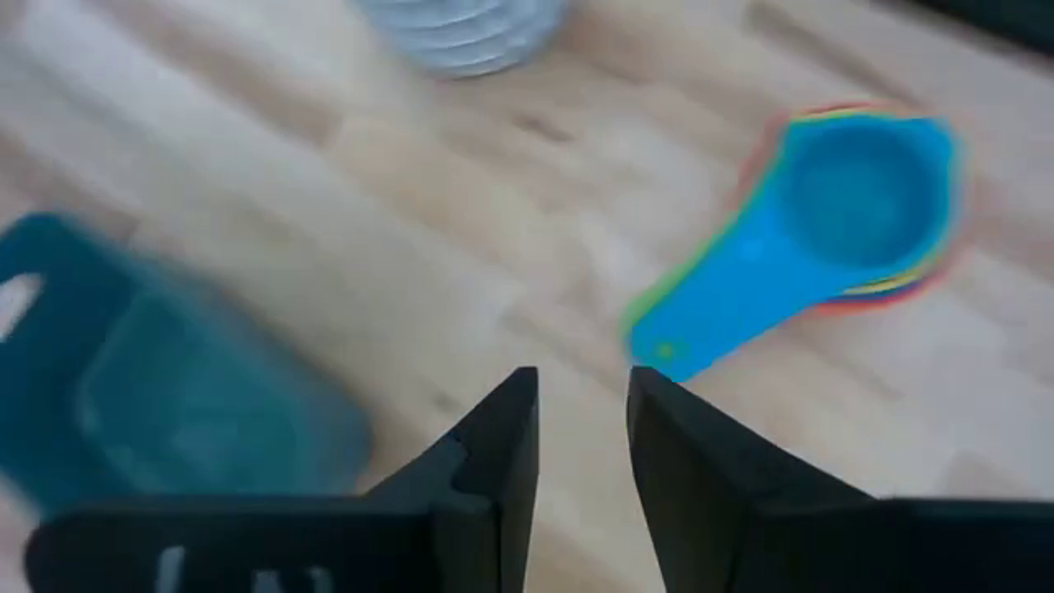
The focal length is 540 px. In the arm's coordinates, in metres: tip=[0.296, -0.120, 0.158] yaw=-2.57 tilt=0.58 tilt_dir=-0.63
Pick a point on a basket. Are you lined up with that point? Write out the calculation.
Basket: pixel (150, 379)
Going straight down, the gripper lands at: (632, 397)
Gap right in the picture: about -0.285 m
Gap up in the picture: about 0.008 m
Picture right, in the arm's axes = (cos(yaw), sin(yaw)) = (cos(-2.57), sin(-2.57)) = (-0.841, -0.541)
Picture up, in the arm's axes = (-sin(yaw), cos(yaw)) = (0.541, -0.841)
Move = gap right * picture right + gap up * picture up = -0.285 * (-0.841, -0.541) + 0.008 * (0.541, -0.841) = (0.244, 0.147) m
Goal = tip + move = (0.296, -0.120) + (0.244, 0.147) = (0.540, 0.027) m
Distance to move = sqrt(0.244^2 + 0.147^2) = 0.285 m
Lined up (within 0.02 m)? 0.285 >= 0.02, so no
